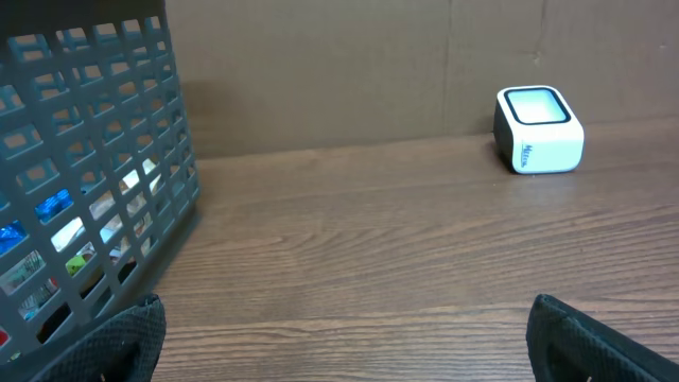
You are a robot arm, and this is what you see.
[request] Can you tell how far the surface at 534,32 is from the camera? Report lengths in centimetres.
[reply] 53.9 centimetres from the camera.
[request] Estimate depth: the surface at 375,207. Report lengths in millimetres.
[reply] Its depth is about 441 millimetres.
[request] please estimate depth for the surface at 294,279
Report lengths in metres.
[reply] Close to 0.345 metres.
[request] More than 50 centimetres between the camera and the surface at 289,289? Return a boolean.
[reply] false
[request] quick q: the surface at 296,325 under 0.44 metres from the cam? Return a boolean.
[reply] true
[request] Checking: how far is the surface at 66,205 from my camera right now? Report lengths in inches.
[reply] The surface at 66,205 sits about 9.2 inches away.
